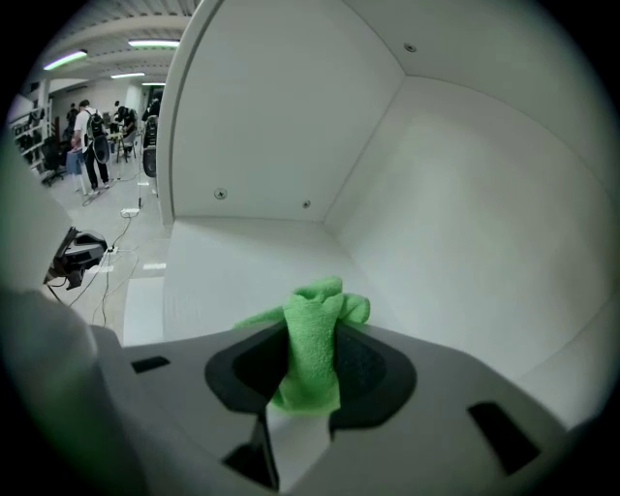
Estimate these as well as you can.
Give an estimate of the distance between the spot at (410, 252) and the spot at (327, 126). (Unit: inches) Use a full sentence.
A straight line from the spot at (410, 252) to the spot at (327, 126) would be 7.6 in long.

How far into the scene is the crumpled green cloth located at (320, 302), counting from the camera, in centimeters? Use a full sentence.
From where the picture was taken, the crumpled green cloth located at (320, 302) is about 10.0 cm away.

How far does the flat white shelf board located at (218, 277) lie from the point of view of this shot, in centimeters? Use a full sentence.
From where the picture was taken, the flat white shelf board located at (218, 277) is about 12.4 cm away.

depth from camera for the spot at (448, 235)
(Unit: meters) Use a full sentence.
The camera is separated from the spot at (448, 235) by 0.131 m.

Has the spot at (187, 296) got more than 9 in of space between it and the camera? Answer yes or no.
no

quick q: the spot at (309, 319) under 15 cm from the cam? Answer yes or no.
yes

